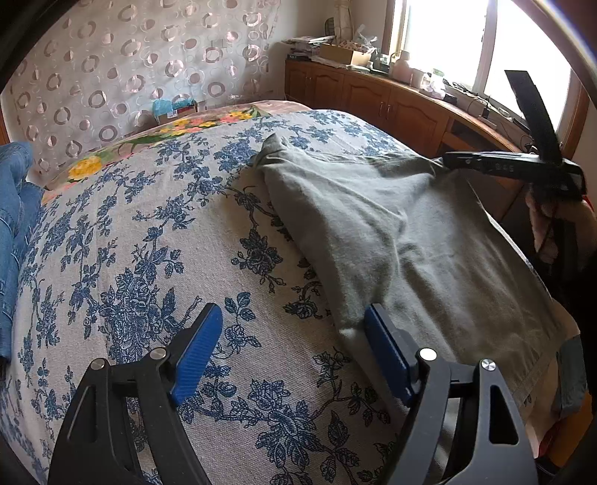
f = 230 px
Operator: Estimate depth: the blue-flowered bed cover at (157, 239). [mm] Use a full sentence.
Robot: The estimated depth of the blue-flowered bed cover at (157, 239) from the camera is 148 millimetres.
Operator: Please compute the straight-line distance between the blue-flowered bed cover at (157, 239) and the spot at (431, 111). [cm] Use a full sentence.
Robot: The estimated distance from the spot at (431, 111) to the blue-flowered bed cover at (157, 239) is 127.9 centimetres.
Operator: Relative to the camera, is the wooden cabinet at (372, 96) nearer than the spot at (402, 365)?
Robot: No.
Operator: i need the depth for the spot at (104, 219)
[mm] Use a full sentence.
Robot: In camera coordinates, the spot at (104, 219) has a depth of 159 millimetres.
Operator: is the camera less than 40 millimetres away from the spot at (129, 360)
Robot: No.
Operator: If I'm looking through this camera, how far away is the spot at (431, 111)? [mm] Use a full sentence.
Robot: The range from the camera to the spot at (431, 111) is 854 millimetres.
